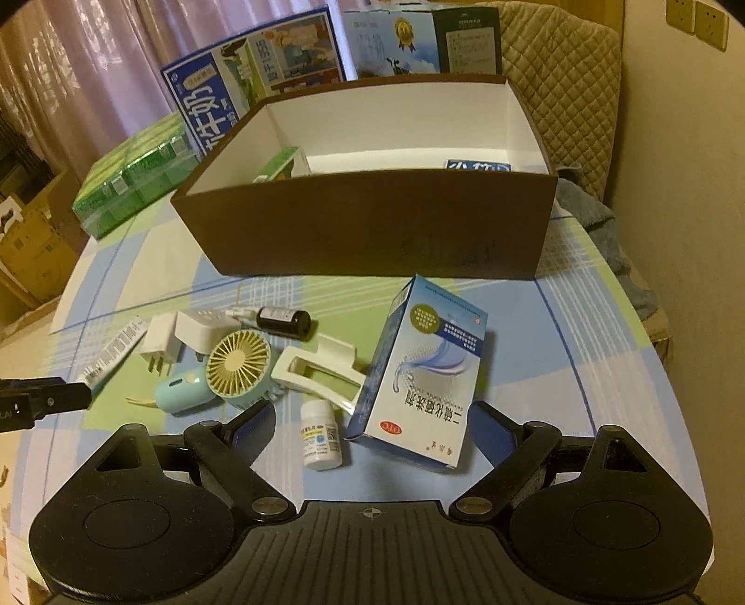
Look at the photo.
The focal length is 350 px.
the blue medicine box located at [423, 371]/the white hair clip located at [316, 366] closer to camera: The blue medicine box
the pill bottle located at [318, 438]/the green carton located at [278, 165] closer to camera: The pill bottle
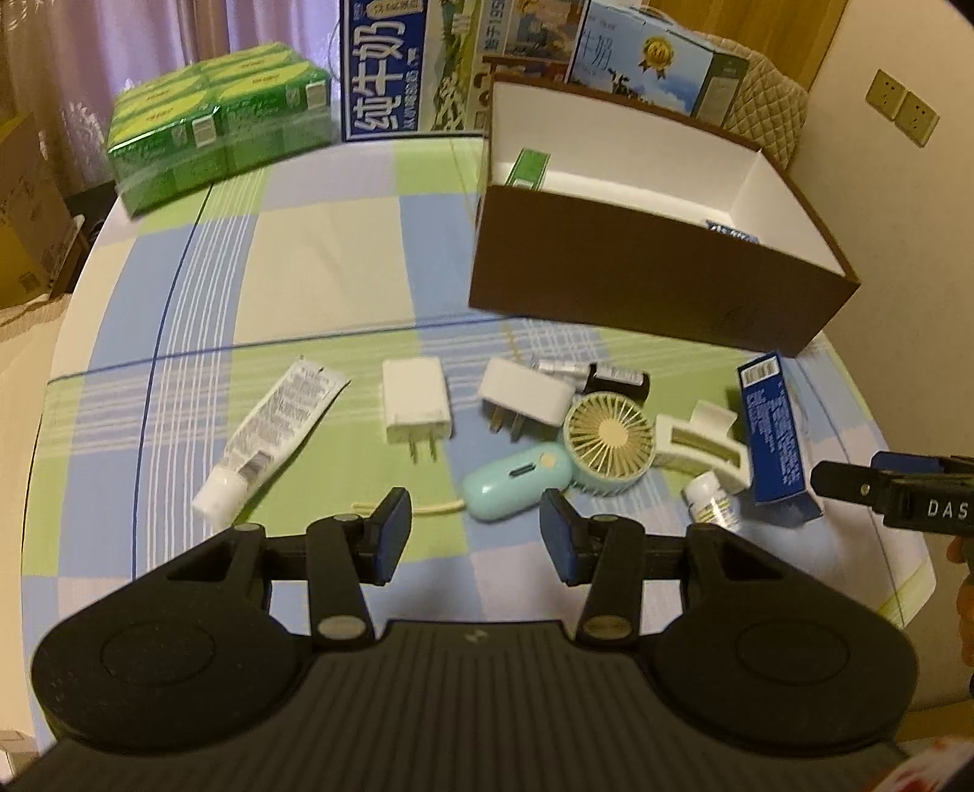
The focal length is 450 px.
the teal mini fan located at [609, 439]/the checked tablecloth located at [317, 255] closer to camera: The teal mini fan
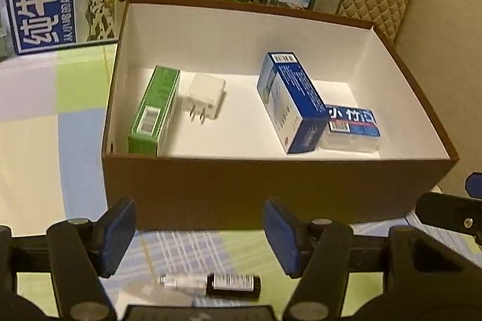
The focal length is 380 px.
the white charger located at [205, 98]/the green carton located at [154, 109] closer to camera: The green carton
